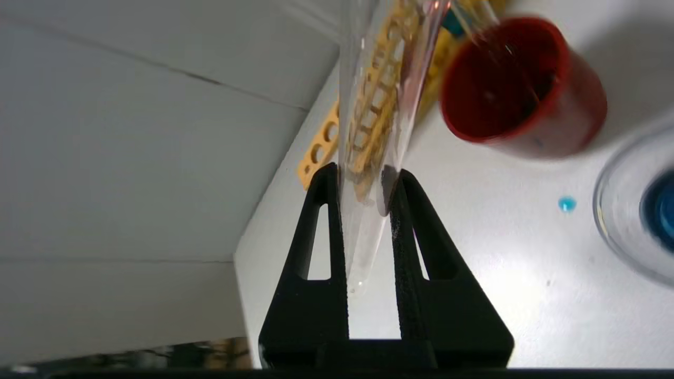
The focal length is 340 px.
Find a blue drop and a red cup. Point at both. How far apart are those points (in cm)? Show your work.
Blue drop: pixel (567, 203), depth ≈ 25.3 cm
Red cup: pixel (523, 96), depth ≈ 26.7 cm
Difference in the image plane ≈ 8.8 cm
Depth difference = 26.7 - 25.3 = 1.4 cm
Total distance = √(difference in the image plane² + depth difference²) = √(8.8² + 1.4²) = 8.9 cm
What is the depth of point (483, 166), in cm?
31.1
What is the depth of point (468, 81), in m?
0.25
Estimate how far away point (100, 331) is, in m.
0.79
